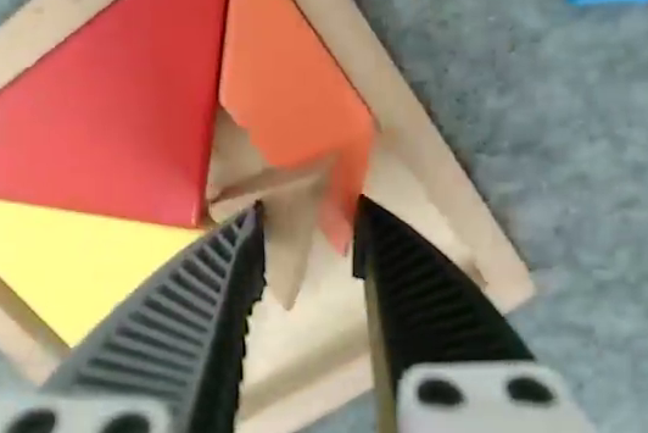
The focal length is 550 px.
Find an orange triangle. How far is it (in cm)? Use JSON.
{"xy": [285, 85], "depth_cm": 12.1}
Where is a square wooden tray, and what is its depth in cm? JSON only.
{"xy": [419, 151], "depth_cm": 12.7}
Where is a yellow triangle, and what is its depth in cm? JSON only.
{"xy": [61, 261], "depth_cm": 13.2}
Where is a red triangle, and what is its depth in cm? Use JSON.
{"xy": [110, 114], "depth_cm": 12.0}
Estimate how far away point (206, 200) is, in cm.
13.2
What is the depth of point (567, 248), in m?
0.141
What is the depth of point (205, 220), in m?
0.132
